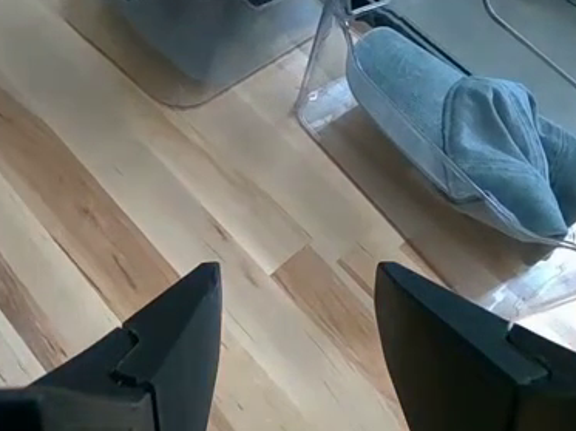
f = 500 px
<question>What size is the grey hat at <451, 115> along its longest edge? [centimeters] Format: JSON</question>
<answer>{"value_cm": 21}</answer>
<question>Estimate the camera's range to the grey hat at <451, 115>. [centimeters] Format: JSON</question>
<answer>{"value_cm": 33}</answer>
